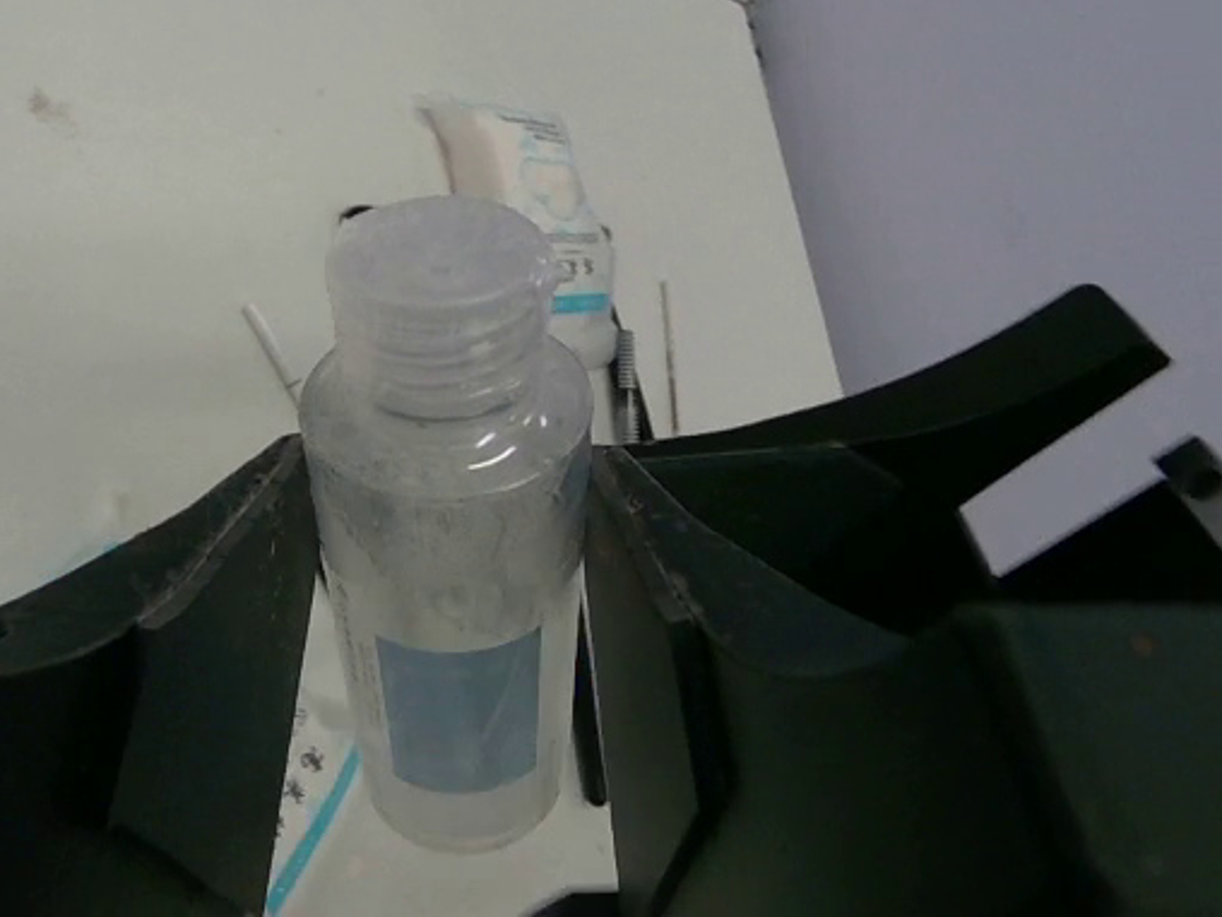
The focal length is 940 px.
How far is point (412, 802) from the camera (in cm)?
16.0
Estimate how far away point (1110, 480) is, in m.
0.68
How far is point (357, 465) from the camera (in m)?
0.12
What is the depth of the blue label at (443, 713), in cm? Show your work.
Real size ≈ 2.3 cm
Endpoints: (389, 717), (538, 708)
Size in pixels = sqrt((538 - 389)^2 + (717 - 708)^2) = 149 px
Distance from the camera = focal length * real size / size in pixels = 940 * 2.3 / 149 = 14.5 cm
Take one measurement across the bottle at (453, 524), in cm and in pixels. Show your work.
Real size ≈ 3.7 cm
Endpoints: (318, 524), (580, 524)
Size in pixels = 580 - 318 = 262 px
